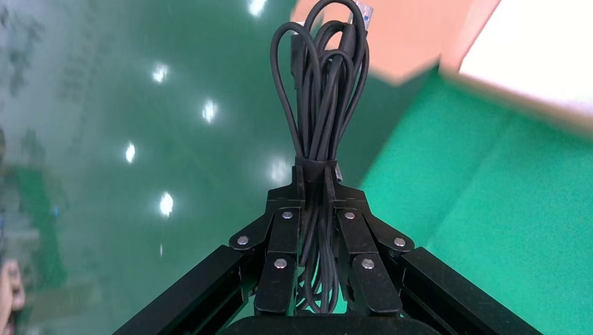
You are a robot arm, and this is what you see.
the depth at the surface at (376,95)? 40.6 cm
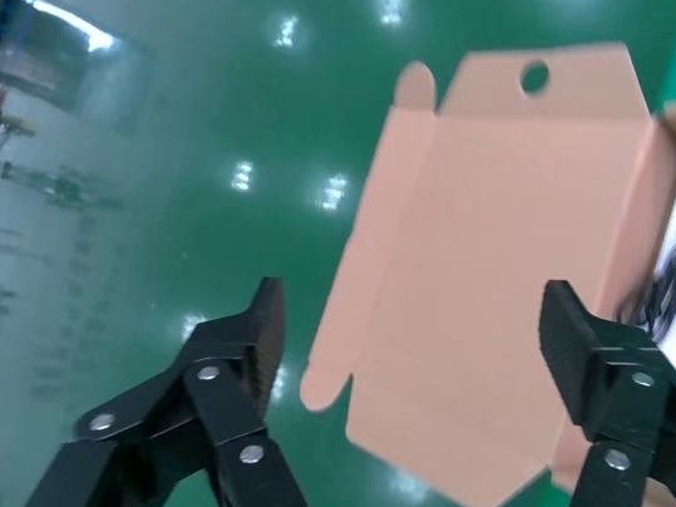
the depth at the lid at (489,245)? 39.1 cm
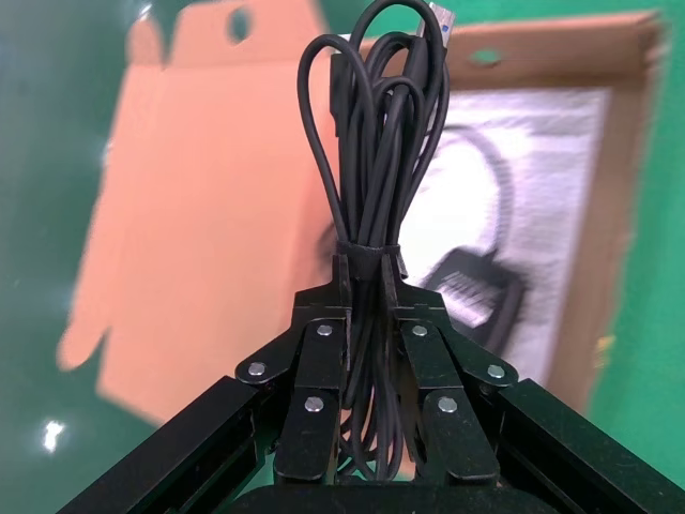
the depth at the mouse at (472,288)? 27.8 cm
